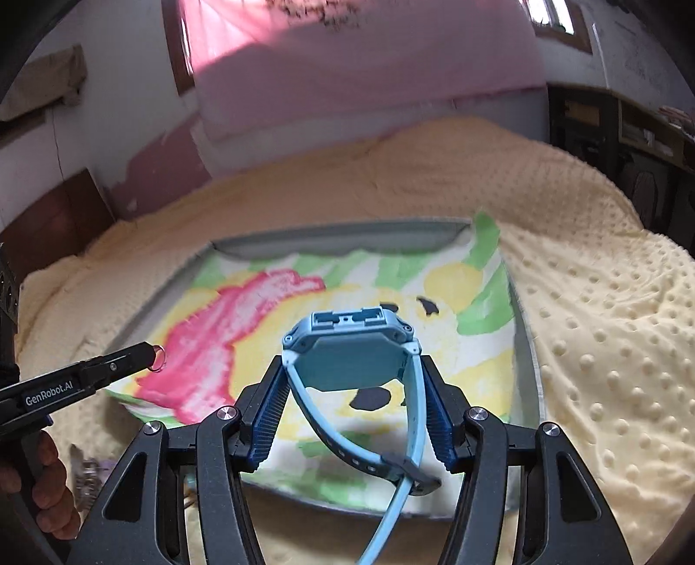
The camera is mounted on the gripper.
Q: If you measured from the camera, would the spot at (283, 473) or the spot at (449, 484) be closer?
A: the spot at (449, 484)
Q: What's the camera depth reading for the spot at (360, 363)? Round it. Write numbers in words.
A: four inches
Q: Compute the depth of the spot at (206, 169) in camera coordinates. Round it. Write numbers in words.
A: thirty-nine inches
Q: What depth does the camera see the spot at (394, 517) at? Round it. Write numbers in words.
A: two inches
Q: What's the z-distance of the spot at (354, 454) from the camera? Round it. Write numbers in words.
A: three inches
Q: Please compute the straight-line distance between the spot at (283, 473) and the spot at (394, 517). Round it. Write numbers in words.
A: three inches
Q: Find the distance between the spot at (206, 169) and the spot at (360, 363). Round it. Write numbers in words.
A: forty-nine inches
